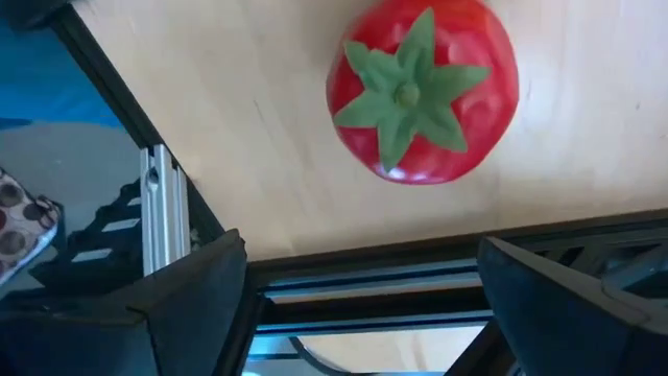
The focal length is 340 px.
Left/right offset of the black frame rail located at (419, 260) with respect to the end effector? Should be 4.1 cm to the right.
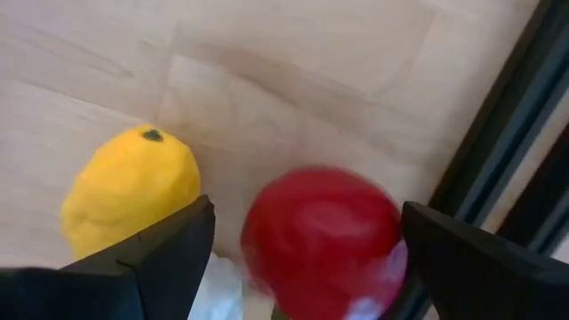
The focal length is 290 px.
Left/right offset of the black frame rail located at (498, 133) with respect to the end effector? Should be 9.5 cm to the right.
